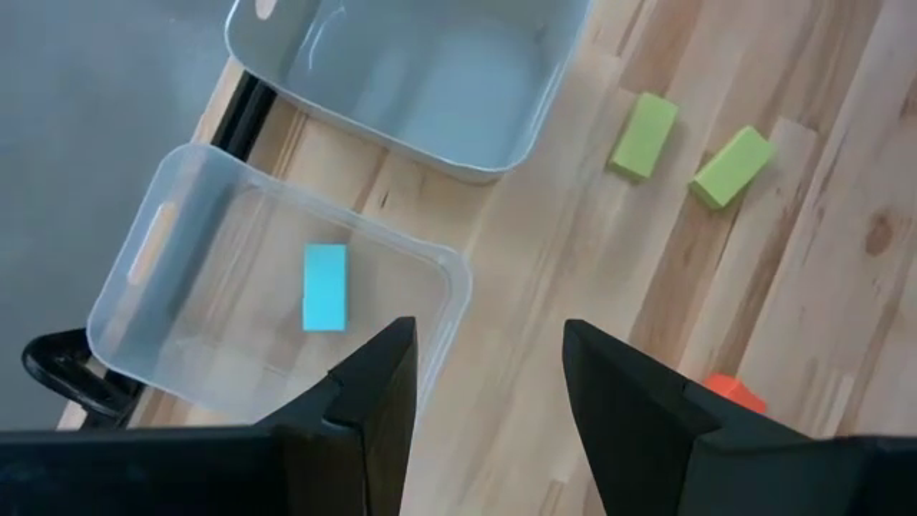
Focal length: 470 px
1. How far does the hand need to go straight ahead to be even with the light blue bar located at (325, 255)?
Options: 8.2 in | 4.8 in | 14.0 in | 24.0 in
8.2 in
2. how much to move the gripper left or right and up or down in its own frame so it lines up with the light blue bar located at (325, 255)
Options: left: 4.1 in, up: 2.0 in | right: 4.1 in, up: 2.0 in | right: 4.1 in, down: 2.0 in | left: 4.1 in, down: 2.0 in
left: 4.1 in, down: 2.0 in
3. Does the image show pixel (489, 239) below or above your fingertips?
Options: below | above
above
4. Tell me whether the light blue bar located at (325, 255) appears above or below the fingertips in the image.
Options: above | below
above
